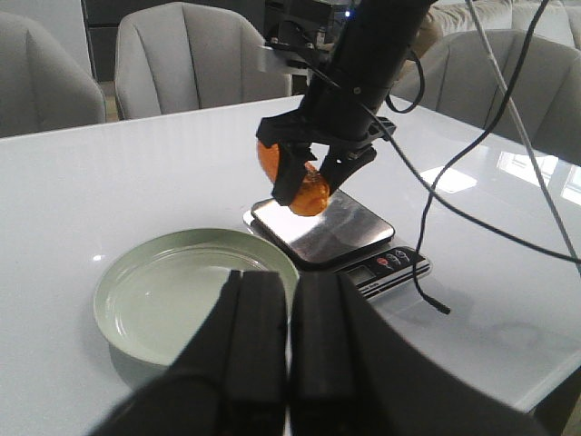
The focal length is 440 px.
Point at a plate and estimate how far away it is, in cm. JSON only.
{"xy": [158, 292], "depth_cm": 45.3}
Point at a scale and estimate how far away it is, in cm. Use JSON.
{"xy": [348, 240], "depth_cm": 50.9}
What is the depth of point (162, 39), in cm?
117.5
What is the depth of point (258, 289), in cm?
9.9
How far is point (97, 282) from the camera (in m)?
0.430
